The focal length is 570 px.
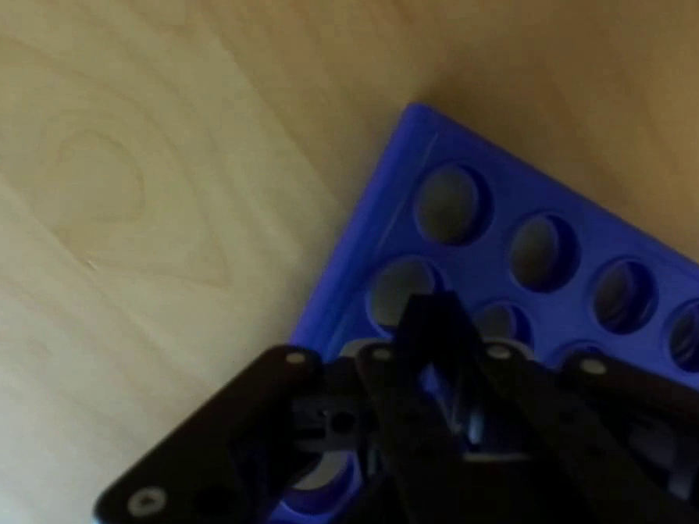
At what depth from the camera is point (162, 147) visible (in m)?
0.17

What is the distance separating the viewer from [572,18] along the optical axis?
6.99 inches

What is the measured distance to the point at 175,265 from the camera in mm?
182

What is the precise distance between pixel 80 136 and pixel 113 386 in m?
0.08

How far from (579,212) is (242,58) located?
114 millimetres

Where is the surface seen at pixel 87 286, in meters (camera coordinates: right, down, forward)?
(-0.084, 0.008, 0.180)

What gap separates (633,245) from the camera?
19.2cm

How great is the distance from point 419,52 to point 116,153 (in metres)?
0.10

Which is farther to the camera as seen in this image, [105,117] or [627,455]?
[105,117]

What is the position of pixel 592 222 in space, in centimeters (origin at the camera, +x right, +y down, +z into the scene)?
(7.8, -1.3, 18.7)

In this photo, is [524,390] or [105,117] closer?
[524,390]

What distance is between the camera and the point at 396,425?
0.322 ft

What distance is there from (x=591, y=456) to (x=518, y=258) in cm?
11.4

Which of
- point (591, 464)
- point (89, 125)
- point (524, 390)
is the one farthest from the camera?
point (89, 125)

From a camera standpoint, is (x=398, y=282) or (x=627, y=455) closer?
(x=627, y=455)

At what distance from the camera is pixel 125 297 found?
0.600ft

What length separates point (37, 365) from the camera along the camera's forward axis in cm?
18.6

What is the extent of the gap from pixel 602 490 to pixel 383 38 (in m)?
0.14

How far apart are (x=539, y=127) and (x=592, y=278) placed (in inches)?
2.06

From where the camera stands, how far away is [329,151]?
0.585ft

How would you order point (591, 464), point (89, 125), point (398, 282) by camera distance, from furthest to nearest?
point (398, 282) > point (89, 125) > point (591, 464)

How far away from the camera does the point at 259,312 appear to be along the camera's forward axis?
19.2 cm

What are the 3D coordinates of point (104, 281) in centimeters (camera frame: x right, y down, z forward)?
(-7.9, 0.6, 18.0)
